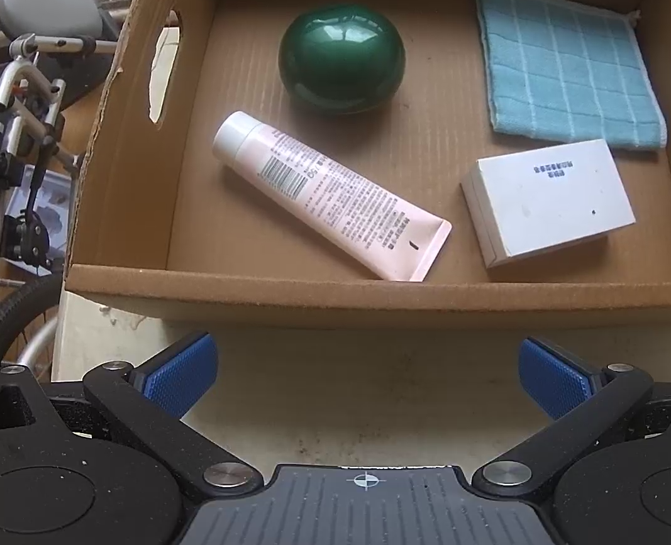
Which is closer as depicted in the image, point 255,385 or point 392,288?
point 392,288

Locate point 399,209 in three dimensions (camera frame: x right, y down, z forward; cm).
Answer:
(3.4, -3.4, 24.7)

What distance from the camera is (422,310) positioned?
0.161m

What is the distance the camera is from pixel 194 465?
0.067 m

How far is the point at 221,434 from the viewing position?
0.831 feet

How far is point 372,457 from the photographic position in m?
0.251

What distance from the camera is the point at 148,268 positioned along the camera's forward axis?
23.7 cm

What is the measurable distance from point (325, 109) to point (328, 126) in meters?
0.020

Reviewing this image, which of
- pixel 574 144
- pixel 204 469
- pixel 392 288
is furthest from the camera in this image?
pixel 574 144

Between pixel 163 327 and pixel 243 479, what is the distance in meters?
0.211

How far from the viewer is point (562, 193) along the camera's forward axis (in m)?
0.238

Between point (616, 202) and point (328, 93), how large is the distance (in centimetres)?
18.0

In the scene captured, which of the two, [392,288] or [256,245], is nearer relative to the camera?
[392,288]

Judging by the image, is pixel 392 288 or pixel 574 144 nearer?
pixel 392 288

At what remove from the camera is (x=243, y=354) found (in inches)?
10.14

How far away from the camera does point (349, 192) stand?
0.249m

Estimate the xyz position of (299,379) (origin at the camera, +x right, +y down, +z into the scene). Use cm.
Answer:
(-2.1, 6.0, 25.7)

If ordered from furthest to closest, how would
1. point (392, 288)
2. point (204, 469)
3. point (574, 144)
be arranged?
point (574, 144) → point (392, 288) → point (204, 469)

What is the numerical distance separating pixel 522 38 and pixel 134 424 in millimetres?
322

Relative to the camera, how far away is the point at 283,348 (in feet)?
0.846

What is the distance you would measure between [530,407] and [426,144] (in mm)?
172

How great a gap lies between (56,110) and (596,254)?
616 millimetres

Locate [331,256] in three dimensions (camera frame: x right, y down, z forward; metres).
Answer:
(-0.003, -0.009, 0.266)
